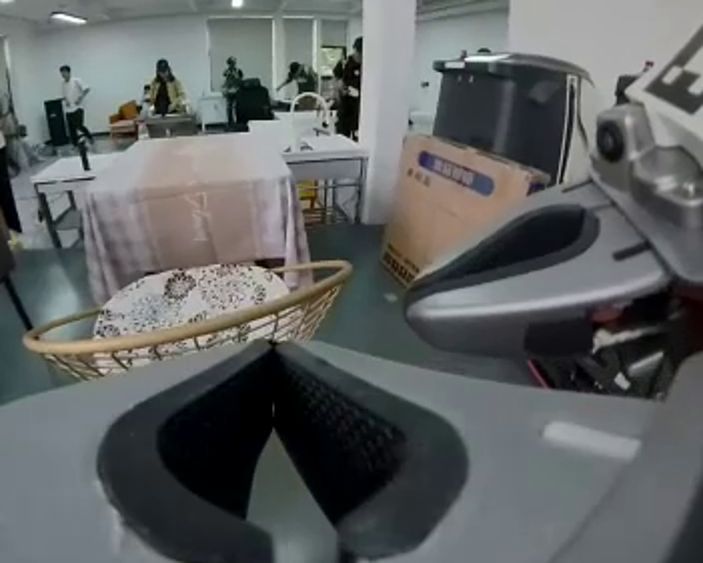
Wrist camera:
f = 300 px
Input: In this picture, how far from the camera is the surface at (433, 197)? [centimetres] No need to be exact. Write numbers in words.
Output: one hundred twenty-three centimetres
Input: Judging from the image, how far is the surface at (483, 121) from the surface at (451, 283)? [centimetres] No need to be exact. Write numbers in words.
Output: one hundred twenty-seven centimetres
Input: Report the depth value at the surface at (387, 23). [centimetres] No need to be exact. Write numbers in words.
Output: one hundred twenty-one centimetres
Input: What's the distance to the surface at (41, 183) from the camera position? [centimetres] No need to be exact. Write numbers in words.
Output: one hundred four centimetres
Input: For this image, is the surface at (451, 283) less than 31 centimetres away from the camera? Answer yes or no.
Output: yes
